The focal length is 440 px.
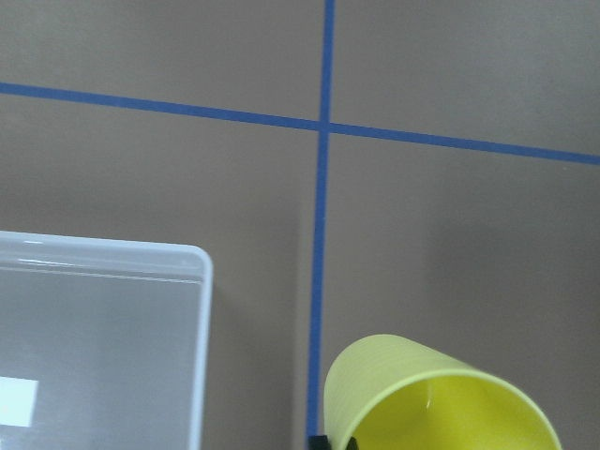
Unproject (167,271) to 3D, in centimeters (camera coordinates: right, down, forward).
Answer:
(-11.2, 3.7, 36.8)

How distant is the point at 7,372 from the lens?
13.51 inches

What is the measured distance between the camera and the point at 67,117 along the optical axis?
38.7 centimetres

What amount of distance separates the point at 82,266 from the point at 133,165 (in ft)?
0.32

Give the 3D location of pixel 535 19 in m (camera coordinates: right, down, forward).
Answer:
(0.252, -0.223, 0.464)

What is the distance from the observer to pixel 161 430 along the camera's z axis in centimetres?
34.7

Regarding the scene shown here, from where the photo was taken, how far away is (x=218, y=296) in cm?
37.3

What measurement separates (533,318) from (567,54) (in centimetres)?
28.2

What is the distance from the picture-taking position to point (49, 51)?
1.298 ft

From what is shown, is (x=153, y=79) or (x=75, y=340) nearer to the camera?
(x=75, y=340)

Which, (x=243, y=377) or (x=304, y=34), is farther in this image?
(x=304, y=34)

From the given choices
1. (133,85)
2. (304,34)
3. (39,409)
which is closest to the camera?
(39,409)

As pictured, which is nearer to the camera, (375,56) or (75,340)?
(75,340)

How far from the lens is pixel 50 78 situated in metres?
0.39

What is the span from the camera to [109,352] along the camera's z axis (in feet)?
1.16

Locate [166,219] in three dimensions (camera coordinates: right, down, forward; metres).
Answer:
(-0.117, -0.007, 0.380)

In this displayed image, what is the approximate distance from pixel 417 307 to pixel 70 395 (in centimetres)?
29.7

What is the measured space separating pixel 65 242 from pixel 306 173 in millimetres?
209

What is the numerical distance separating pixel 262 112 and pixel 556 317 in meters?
0.33

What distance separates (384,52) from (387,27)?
2.8 centimetres

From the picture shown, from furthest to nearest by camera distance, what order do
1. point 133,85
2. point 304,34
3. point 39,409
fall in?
point 304,34, point 133,85, point 39,409

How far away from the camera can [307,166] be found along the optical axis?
40.4cm

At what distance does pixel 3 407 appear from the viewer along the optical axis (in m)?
0.34
